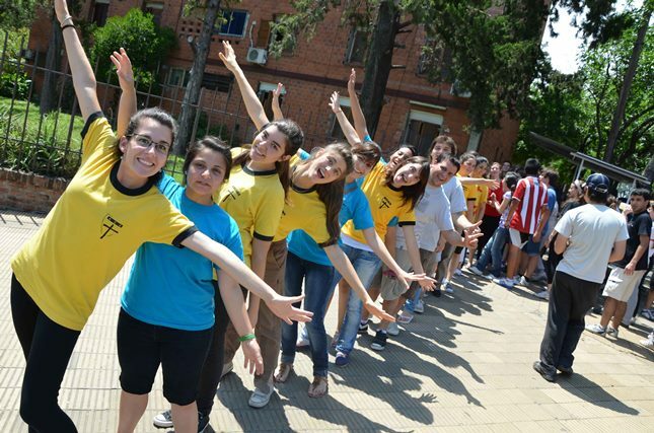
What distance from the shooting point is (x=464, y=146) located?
1880 centimetres

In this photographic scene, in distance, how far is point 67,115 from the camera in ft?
39.0

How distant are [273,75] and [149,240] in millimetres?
19942

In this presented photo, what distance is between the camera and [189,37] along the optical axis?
22141 mm

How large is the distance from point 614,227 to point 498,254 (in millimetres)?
4370

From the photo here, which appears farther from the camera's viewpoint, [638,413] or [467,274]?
[467,274]

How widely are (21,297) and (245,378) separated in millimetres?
1882

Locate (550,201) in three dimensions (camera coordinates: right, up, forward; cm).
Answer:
(376, 26, 912)

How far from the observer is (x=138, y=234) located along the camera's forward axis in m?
2.25

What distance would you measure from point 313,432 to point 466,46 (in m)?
11.8

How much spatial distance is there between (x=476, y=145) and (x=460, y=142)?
526 mm

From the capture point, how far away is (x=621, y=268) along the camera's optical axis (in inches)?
284

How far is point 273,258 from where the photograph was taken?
346cm

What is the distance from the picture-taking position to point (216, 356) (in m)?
2.84

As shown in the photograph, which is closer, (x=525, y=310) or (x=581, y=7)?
(x=525, y=310)

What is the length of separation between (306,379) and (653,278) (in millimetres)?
6765

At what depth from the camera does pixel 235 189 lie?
2.98 metres

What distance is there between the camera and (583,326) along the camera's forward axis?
537 centimetres

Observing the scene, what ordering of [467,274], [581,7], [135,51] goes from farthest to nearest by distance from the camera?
[135,51], [581,7], [467,274]

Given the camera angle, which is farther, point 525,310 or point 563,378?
point 525,310

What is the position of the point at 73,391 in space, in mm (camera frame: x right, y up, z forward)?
(-1489, -1030, 3178)

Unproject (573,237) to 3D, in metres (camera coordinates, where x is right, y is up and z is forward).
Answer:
(2.42, -0.21, 5.31)

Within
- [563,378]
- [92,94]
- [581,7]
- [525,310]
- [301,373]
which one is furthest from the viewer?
[581,7]
